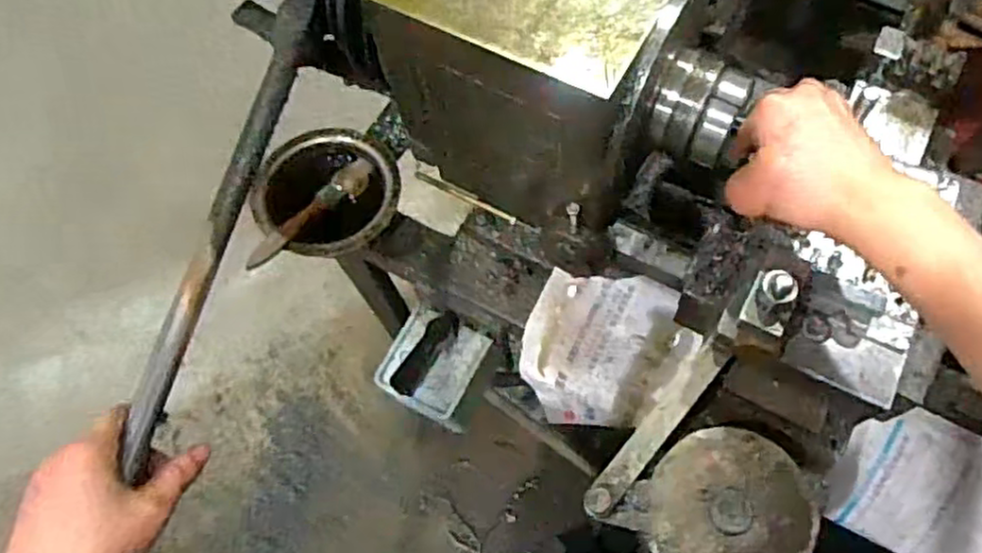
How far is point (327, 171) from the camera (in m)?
0.615
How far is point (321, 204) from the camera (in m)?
0.631
